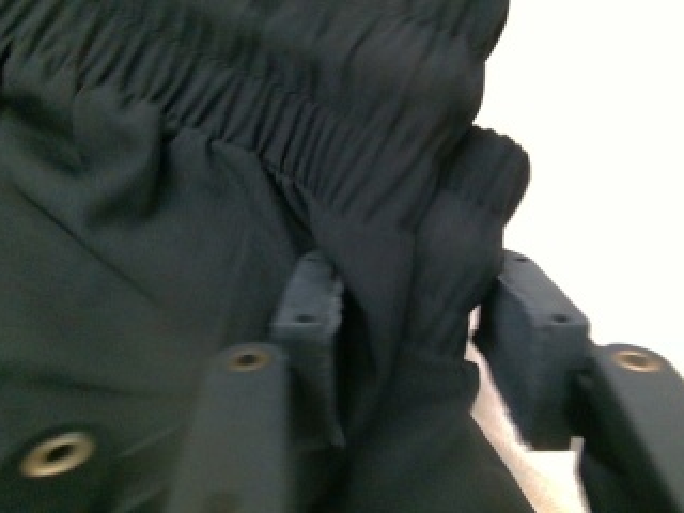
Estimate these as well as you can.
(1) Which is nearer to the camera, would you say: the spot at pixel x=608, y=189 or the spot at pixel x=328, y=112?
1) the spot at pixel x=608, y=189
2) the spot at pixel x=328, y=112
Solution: 2
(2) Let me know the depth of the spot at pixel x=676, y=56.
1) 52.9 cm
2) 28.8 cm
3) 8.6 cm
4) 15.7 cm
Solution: 4
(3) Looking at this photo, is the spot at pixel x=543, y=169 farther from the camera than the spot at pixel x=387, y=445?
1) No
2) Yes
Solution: 2
